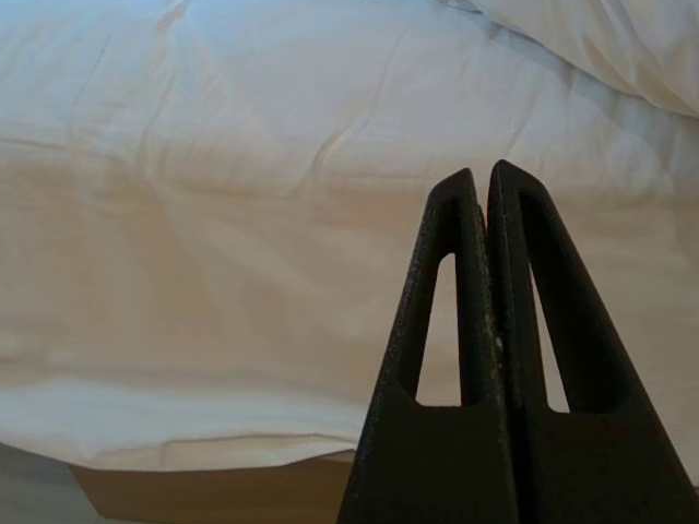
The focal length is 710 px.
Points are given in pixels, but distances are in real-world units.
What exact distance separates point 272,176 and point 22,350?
0.29 metres

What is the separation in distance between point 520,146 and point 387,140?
0.07 meters

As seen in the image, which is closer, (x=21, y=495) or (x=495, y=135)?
(x=495, y=135)

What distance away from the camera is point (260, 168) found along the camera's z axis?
40.4 cm

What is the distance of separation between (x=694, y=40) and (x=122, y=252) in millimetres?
352

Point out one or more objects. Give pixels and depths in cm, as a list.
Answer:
- bed (157, 191): 42.7 cm

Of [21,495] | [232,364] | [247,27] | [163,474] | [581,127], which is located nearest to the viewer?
[581,127]

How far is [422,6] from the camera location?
1.441ft

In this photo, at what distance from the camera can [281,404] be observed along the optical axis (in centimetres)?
50.5

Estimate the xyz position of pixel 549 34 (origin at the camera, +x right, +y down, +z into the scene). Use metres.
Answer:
(0.107, -0.121, 0.363)

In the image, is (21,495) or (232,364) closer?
(232,364)

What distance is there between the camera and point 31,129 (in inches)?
17.35

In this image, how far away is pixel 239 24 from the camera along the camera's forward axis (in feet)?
1.49

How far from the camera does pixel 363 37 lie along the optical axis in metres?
0.43

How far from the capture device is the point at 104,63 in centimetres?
44.7

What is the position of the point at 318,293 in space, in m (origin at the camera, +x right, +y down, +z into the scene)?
(-0.017, 0.018, 0.433)

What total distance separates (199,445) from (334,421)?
0.10 m

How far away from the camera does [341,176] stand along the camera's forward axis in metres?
0.39
